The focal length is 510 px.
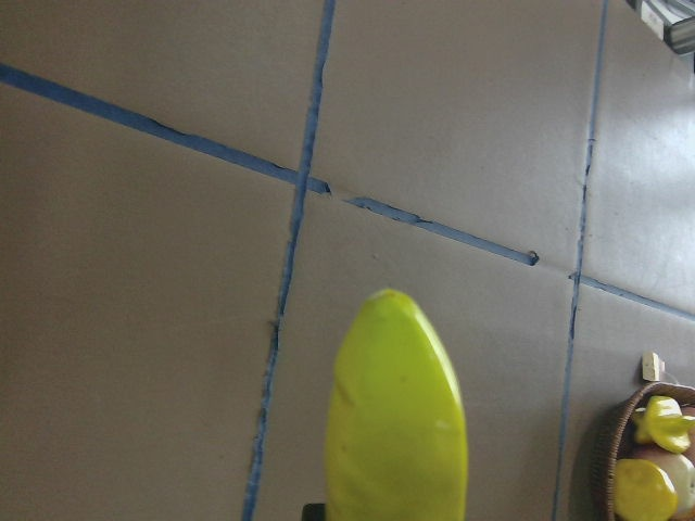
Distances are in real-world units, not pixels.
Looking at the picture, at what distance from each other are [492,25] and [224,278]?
38.7cm

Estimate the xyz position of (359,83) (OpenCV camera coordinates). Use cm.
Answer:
(1.0, -14.9, 41.8)

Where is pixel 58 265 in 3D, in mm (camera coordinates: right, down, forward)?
(-166, 1, 289)

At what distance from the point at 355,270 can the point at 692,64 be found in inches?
30.60

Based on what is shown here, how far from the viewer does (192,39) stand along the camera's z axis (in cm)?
33.5

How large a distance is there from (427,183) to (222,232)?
0.204 metres

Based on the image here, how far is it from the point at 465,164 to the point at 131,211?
0.315 m

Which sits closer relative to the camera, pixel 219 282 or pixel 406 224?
pixel 219 282

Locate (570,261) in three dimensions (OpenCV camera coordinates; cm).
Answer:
(26.7, -0.3, 60.7)

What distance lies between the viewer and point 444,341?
18.85 inches

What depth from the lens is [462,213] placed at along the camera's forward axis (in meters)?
0.492

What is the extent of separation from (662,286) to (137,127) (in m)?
0.760

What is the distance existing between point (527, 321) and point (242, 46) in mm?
400

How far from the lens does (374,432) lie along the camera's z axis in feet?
0.457

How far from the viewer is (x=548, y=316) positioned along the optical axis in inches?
22.85

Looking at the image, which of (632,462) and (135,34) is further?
(632,462)

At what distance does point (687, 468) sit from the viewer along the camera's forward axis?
62.4 centimetres

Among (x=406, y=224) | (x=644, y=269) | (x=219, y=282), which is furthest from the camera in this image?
(x=644, y=269)

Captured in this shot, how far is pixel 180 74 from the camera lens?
1.083ft

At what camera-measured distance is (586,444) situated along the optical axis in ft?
2.054

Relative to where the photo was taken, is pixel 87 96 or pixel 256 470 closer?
pixel 87 96

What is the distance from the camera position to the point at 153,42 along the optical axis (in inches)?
12.59

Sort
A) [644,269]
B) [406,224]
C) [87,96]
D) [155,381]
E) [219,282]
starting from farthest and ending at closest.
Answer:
[644,269] > [406,224] > [219,282] > [155,381] > [87,96]
